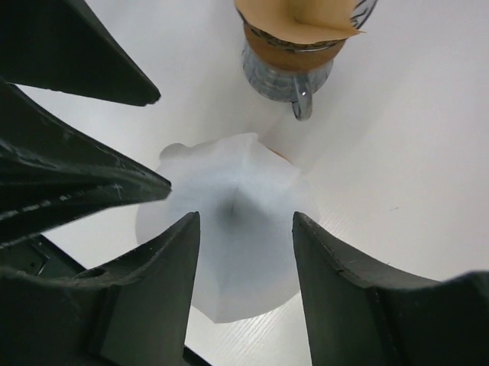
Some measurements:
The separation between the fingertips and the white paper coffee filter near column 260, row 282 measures 6.5 centimeters.
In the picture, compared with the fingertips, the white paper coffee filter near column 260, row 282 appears lower.
